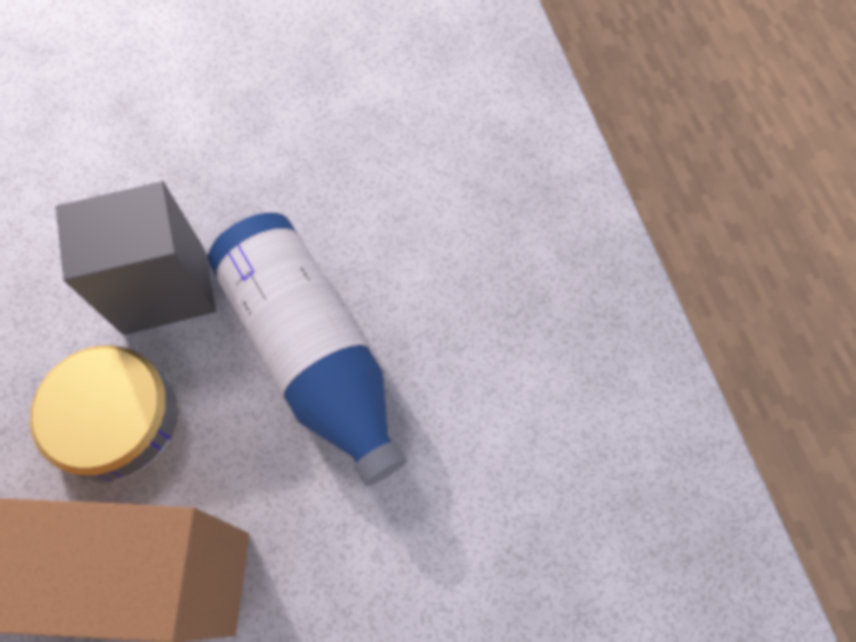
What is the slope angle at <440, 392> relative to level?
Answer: 0 degrees
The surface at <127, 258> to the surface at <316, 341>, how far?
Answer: 4.8 in
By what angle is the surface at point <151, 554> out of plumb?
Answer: 90 degrees
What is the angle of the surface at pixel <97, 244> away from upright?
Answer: 90 degrees
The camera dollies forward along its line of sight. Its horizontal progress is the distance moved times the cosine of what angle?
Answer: 69 degrees
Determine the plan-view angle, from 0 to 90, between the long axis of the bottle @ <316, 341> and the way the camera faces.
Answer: 31 degrees
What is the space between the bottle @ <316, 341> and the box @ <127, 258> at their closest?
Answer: 0.3 in
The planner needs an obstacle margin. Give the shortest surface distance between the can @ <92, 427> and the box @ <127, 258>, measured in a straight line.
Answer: 0.7 in
